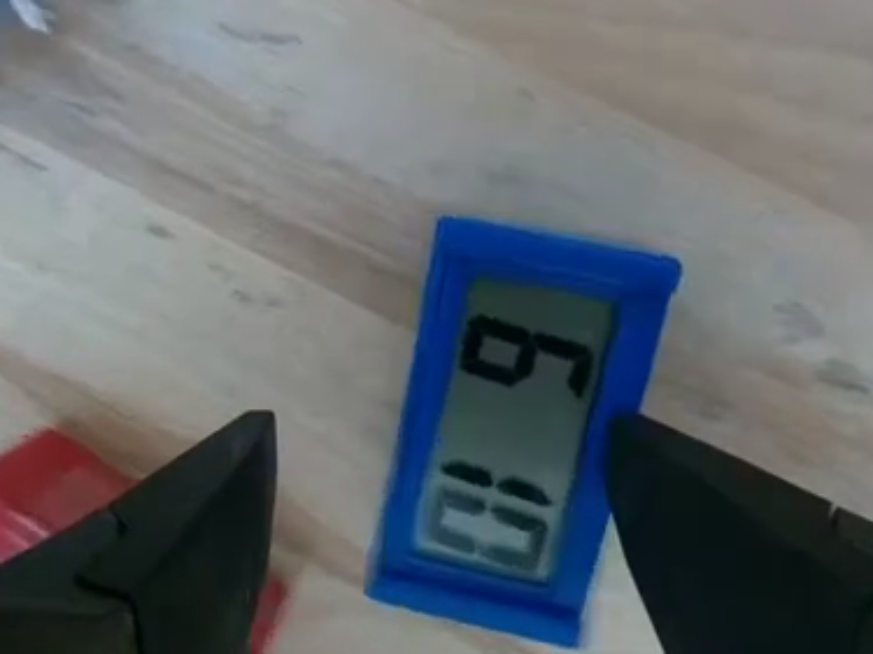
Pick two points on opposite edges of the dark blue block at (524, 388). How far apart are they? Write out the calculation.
Real size ≈ 6.1 cm
Endpoints: (468, 622), (562, 235)
Size in pixels = √((562 - 468)² + (622 - 235)²) = 398 px
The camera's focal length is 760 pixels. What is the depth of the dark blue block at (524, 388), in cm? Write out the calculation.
Depth = focal length · real size / size in pixels = 760 · 6.1 / 398 = 11.6 cm
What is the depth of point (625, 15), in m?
0.114
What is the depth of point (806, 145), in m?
0.114
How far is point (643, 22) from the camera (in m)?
0.114
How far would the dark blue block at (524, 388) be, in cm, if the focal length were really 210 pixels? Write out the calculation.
Depth = focal length · real size / size in pixels = 210 · 6.1 / 398 = 3.2 cm
